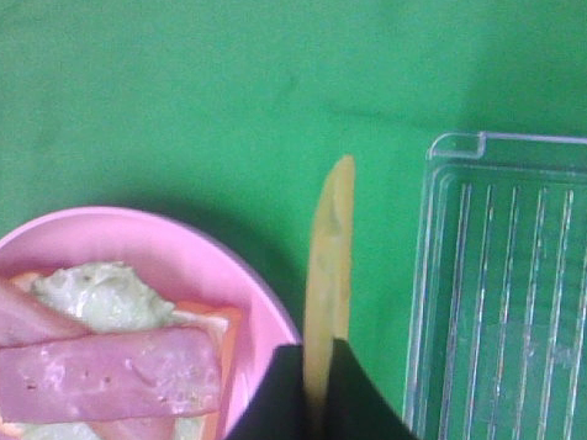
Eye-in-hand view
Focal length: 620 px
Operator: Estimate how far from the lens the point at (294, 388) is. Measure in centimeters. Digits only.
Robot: 9.7
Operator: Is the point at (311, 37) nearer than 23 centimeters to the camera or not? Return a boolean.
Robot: false
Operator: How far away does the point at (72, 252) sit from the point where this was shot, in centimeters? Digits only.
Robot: 32.9
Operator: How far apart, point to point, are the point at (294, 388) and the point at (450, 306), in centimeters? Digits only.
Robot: 21.1
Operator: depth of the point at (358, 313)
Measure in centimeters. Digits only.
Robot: 30.5
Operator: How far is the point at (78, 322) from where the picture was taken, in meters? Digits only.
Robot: 0.311
